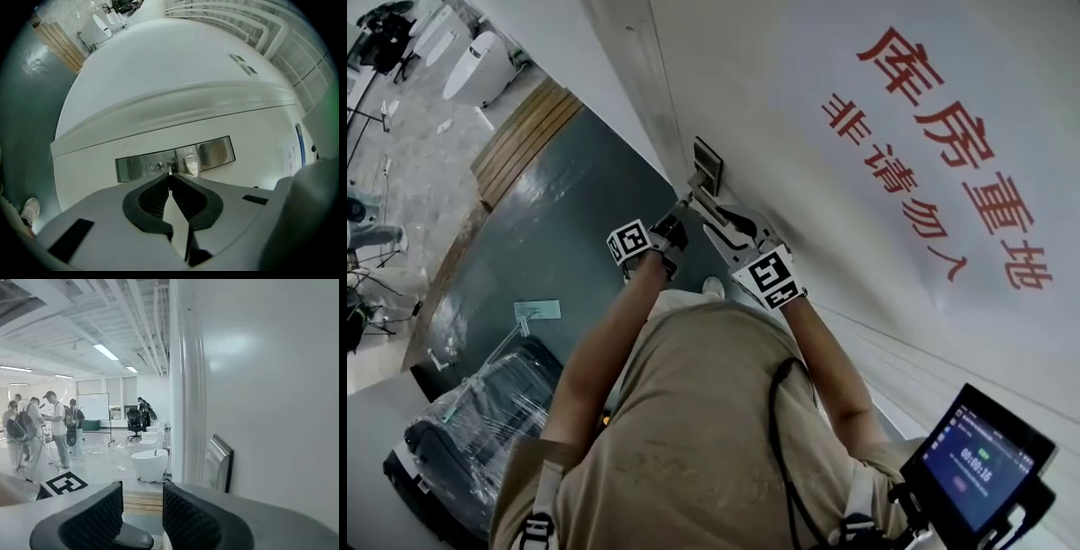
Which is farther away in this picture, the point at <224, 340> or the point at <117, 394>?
The point at <117, 394>.
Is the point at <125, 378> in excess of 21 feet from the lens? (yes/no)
No.
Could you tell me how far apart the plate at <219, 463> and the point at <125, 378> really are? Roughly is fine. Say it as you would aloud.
Fifteen feet.
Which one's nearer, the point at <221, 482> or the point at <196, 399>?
The point at <221, 482>.
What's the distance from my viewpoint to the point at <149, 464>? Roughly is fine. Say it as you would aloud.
Eight feet.
